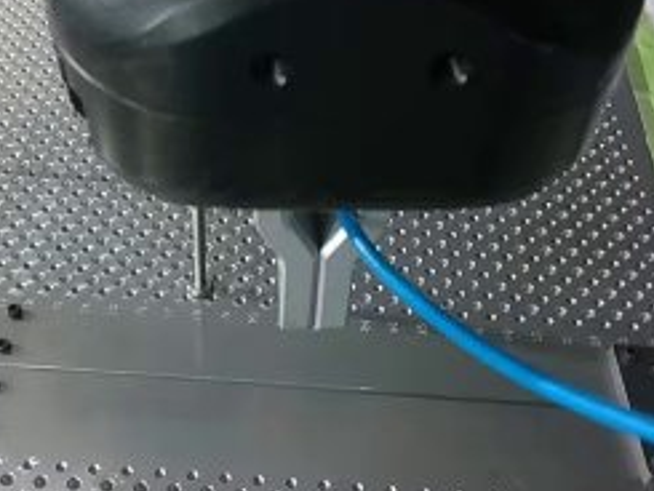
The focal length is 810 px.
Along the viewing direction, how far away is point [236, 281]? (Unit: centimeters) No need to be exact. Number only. 60
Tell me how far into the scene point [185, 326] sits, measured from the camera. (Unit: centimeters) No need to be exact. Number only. 56
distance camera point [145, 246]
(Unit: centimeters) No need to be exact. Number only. 61
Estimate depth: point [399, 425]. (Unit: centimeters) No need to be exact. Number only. 53
